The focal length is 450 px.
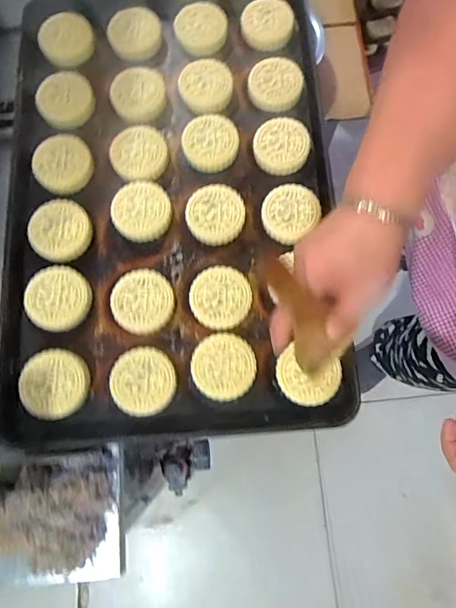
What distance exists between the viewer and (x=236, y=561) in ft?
3.78

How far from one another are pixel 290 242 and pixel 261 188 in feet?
0.33

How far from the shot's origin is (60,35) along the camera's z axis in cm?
58.0

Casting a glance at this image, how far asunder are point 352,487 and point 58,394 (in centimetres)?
93.0

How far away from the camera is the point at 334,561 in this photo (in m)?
1.15

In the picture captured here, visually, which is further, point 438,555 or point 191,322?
point 438,555

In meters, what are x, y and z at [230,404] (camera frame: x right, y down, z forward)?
(0.003, 0.112, 0.519)

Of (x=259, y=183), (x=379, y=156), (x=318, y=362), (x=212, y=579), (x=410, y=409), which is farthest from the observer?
(x=410, y=409)

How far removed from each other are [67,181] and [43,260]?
0.10 meters

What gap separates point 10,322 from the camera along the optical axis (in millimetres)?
530

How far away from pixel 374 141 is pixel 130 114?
0.37 m

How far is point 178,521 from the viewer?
3.756ft

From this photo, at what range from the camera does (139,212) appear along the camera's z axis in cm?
54.0

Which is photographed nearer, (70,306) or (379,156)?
(379,156)

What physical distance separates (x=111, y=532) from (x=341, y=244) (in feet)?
1.39

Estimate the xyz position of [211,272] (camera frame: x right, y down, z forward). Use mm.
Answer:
(-19, -39, 528)

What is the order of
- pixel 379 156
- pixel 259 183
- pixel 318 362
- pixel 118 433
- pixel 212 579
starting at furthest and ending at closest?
pixel 212 579 → pixel 259 183 → pixel 118 433 → pixel 318 362 → pixel 379 156

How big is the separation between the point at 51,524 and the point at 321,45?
77.8 centimetres

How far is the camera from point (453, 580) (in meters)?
1.14

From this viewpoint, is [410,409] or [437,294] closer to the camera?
[437,294]

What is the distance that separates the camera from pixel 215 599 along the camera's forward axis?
113.1 centimetres

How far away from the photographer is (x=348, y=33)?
78.8cm

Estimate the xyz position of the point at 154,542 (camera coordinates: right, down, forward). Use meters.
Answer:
(-0.174, 0.564, 1.131)
